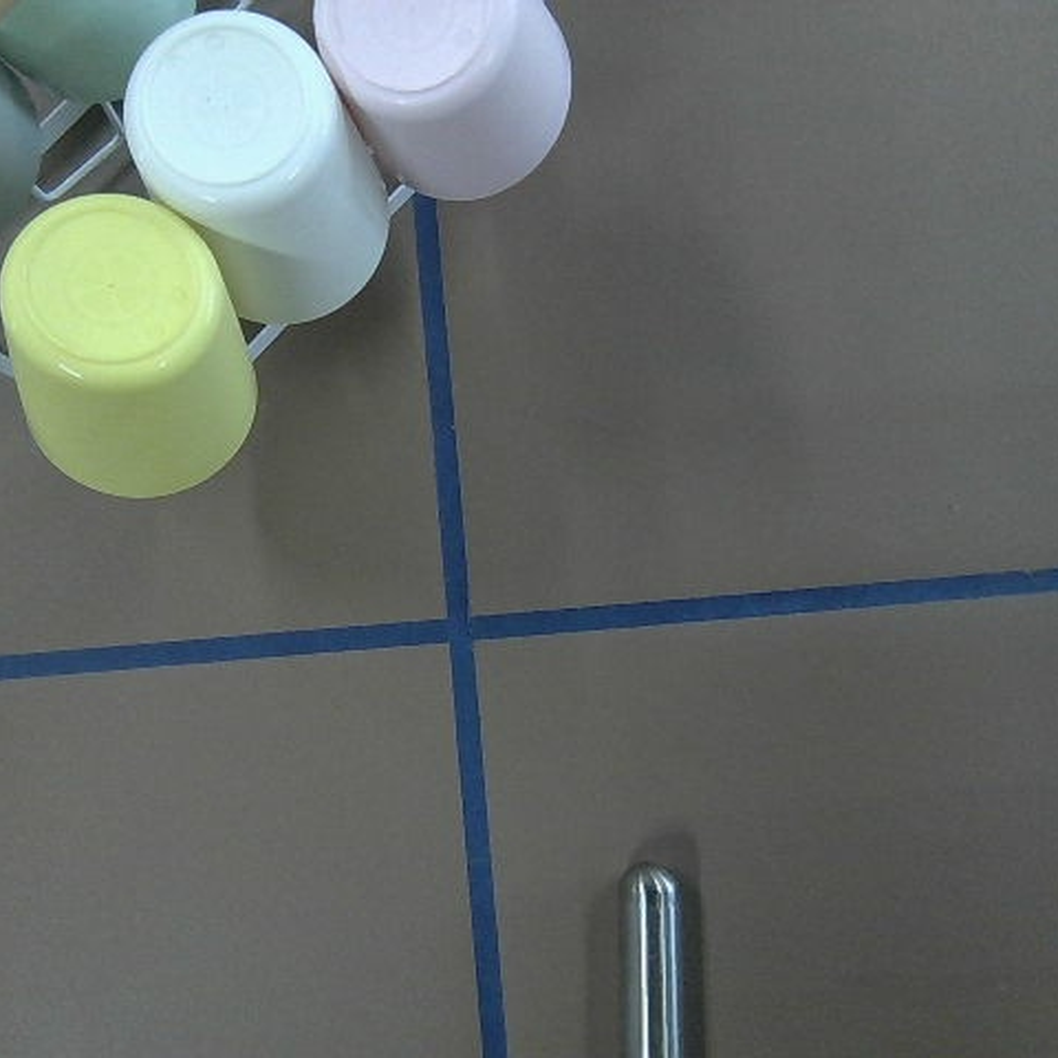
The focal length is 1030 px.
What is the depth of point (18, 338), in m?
0.268
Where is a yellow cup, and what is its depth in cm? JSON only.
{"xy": [135, 380], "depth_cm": 27.3}
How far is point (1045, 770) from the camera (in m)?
0.412
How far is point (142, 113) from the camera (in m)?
0.274
